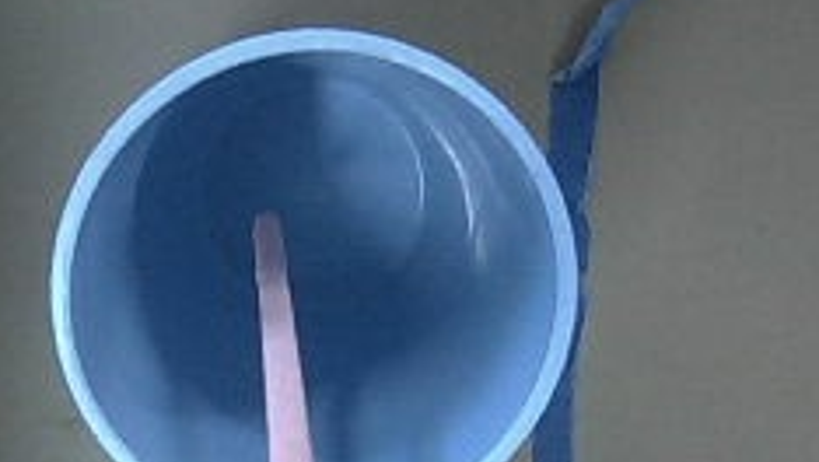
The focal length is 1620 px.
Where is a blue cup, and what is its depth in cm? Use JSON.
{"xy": [414, 197], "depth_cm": 33.9}
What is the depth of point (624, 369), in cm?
35.1
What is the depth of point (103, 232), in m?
0.263
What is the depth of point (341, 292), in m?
0.347
